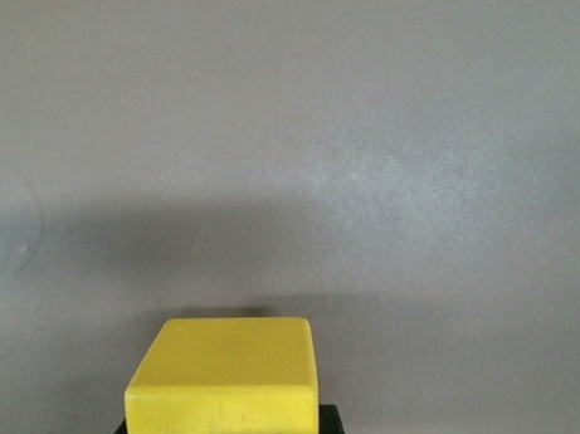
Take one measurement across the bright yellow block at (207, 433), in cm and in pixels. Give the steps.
Actual span ≈ 4.8 cm
Edges: (128, 433), (317, 433)
Span in the image = 317 − 128 = 189 px
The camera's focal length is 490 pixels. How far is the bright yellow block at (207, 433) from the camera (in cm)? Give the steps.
Distance from the camera = focal length × actual span ÷ span in the image = 490 × 4.8 ÷ 189 = 12.4 cm
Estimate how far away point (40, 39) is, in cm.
18.7
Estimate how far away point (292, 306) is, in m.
0.191
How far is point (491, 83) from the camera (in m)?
0.184
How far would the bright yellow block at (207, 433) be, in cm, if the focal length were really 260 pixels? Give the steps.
Distance from the camera = focal length × actual span ÷ span in the image = 260 × 4.8 ÷ 189 = 6.6 cm
